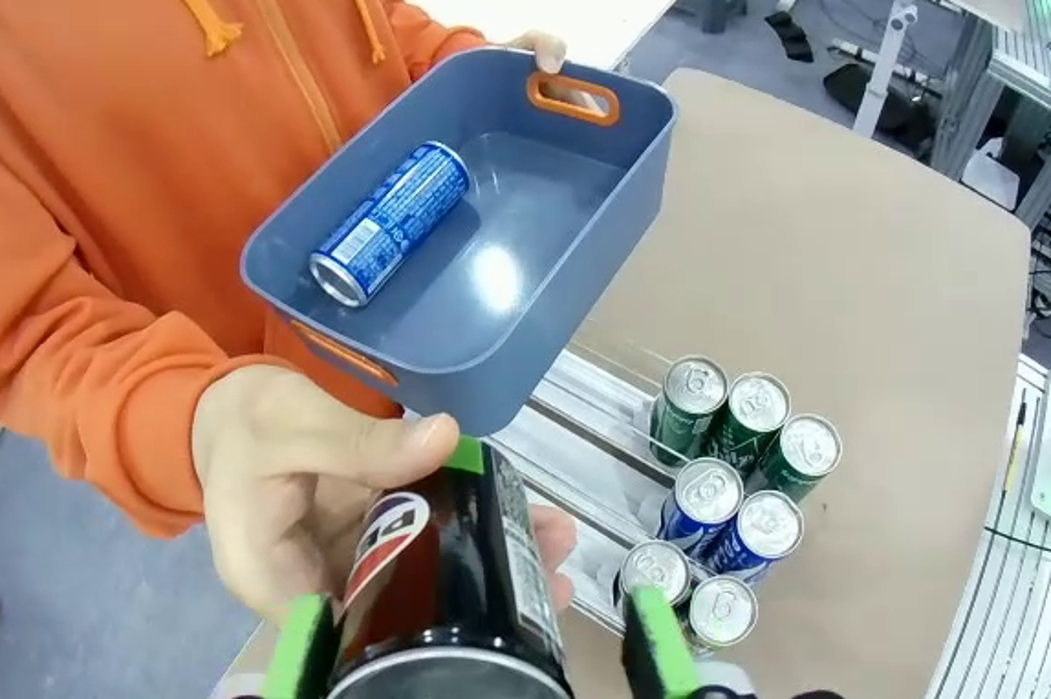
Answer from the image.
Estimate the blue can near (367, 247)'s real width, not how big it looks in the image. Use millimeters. 49 mm.
